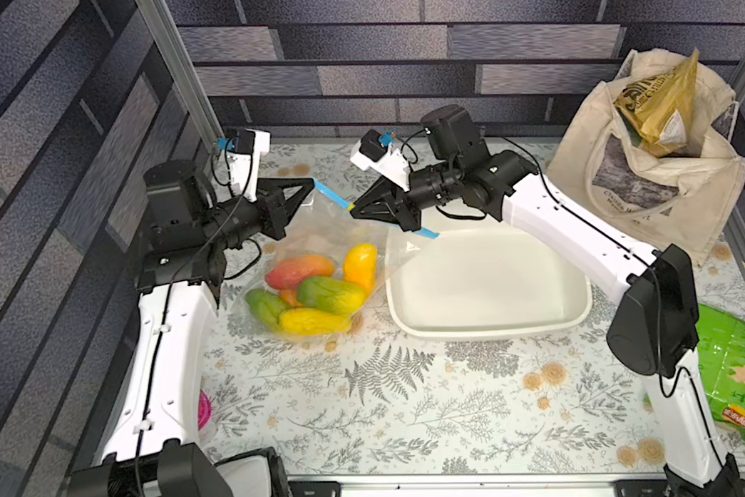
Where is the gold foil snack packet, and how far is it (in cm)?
(654, 108), 94.8 cm
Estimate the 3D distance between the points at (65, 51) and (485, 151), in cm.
64.0
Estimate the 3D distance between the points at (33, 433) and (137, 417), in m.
0.447
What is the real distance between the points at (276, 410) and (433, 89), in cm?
71.7
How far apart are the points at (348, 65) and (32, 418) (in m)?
0.798
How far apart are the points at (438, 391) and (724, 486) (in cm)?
42.2
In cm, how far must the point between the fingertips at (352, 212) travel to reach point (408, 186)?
10.8
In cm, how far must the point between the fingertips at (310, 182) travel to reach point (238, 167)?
11.8
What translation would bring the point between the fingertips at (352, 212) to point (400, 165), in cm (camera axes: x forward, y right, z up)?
-6.3, 7.7, 6.9
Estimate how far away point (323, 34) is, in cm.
105.6
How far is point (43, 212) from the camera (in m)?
0.729
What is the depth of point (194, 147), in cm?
120.9
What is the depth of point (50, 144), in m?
0.738
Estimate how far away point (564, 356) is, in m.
0.906
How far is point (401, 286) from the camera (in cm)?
99.8
